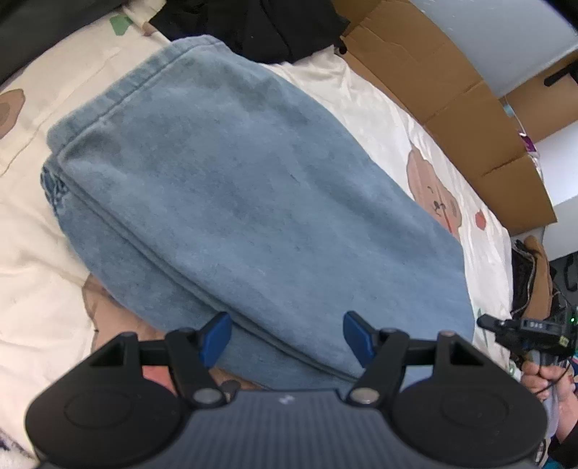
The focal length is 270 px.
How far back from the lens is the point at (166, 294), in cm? 15.4
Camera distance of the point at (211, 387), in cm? 6.2
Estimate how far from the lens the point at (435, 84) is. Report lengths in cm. 49.0
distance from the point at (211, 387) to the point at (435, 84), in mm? 735
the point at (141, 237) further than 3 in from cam yes
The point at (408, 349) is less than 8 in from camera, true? yes
